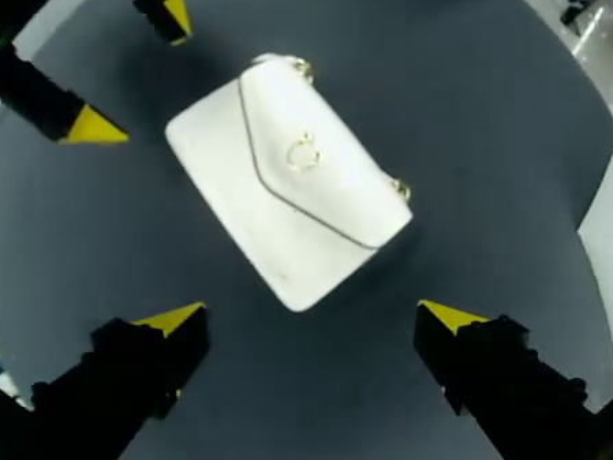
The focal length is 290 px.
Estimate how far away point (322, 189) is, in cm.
22.8
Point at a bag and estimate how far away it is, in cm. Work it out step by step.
Position in the image: (290, 195)
Edge pixels: (223, 227), (348, 129)
Span in the image = √((348 - 223)² + (227 - 129)²) = 159 px
Physical span ≈ 13.0 cm
Distance from the camera = focal length · physical span / span in the image = 290 · 13.0 / 159 = 23.7 cm
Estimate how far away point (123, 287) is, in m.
0.28
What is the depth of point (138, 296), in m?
0.28
